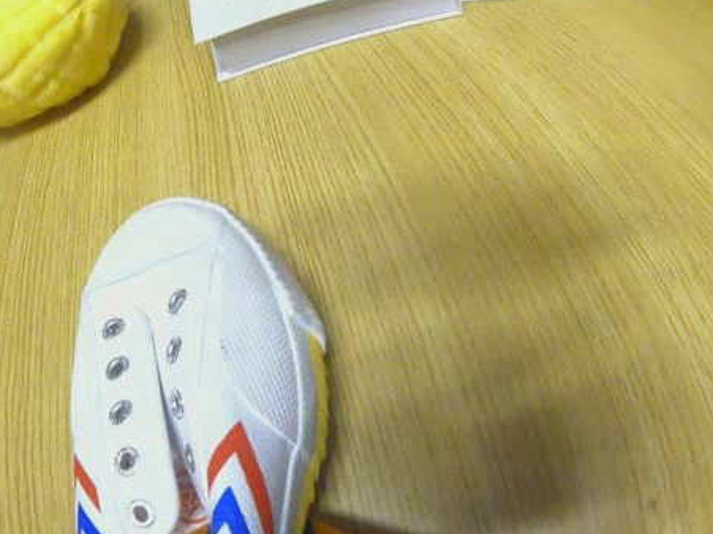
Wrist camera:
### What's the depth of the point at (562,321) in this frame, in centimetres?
17.5 centimetres

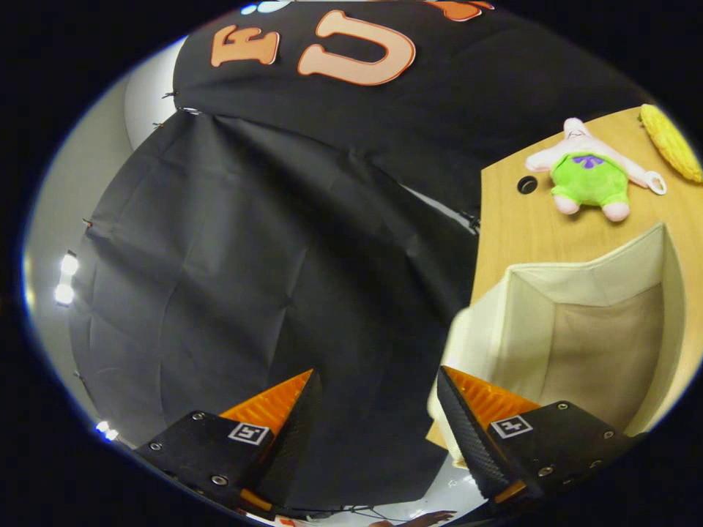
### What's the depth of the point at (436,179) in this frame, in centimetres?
84.9 centimetres

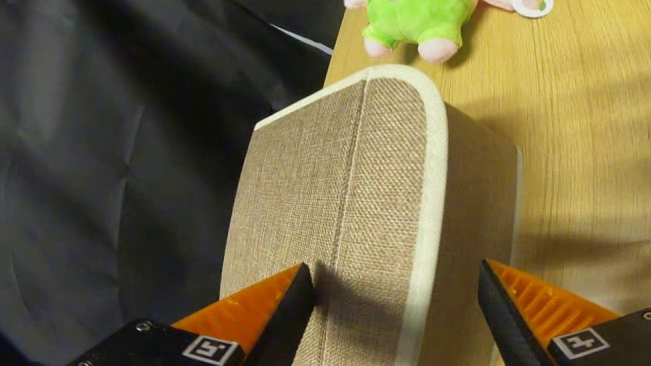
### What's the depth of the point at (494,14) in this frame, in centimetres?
30.4 centimetres

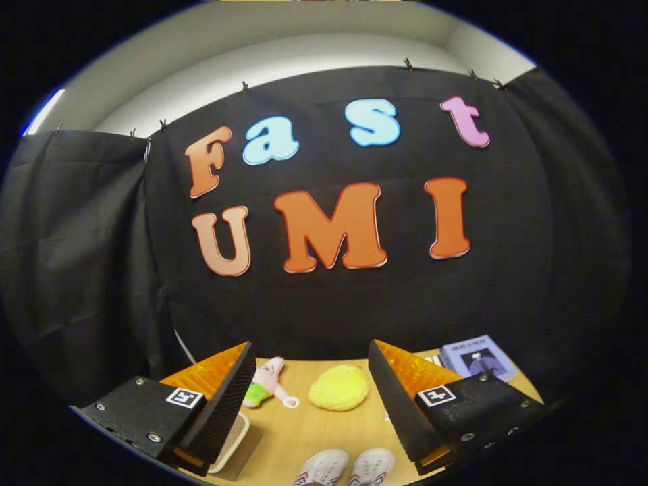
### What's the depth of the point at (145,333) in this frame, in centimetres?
71.1 centimetres

